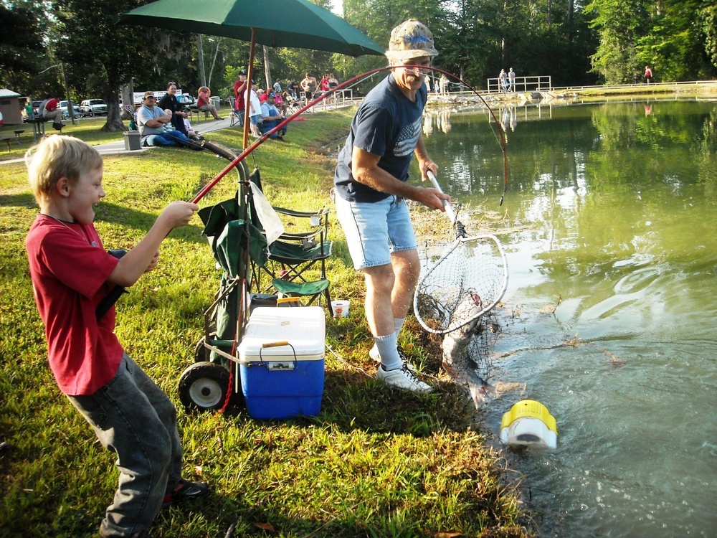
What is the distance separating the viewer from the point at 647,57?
4881 centimetres

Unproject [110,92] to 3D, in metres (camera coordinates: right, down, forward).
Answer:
(-8.90, -6.35, 22.56)

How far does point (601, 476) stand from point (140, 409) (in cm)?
253

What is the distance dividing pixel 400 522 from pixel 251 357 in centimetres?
122

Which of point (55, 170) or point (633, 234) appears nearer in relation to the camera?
point (55, 170)

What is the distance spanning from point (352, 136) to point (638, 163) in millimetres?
11585

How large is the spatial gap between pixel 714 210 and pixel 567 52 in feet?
183

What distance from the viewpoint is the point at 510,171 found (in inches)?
540

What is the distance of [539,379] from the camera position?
4.69 meters

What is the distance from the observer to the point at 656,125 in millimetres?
21094

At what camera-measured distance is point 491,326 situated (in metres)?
5.68

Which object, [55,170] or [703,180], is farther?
[703,180]

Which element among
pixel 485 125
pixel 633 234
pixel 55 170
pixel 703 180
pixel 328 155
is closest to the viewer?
pixel 55 170

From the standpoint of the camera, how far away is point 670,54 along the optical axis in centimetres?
4850

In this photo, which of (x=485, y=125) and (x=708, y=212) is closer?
(x=708, y=212)

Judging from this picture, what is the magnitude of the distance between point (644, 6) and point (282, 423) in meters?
57.6

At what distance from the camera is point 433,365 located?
4699mm

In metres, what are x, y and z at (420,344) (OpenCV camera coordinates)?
(0.49, 0.60, 4.97)

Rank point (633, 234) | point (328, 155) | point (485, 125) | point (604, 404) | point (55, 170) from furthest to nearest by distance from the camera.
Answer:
point (485, 125), point (328, 155), point (633, 234), point (604, 404), point (55, 170)

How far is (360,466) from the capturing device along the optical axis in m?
3.29

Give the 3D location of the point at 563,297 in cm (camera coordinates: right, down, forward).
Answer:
(210, 29, 640)

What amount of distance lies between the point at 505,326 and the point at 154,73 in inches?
830

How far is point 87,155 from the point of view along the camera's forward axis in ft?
7.54
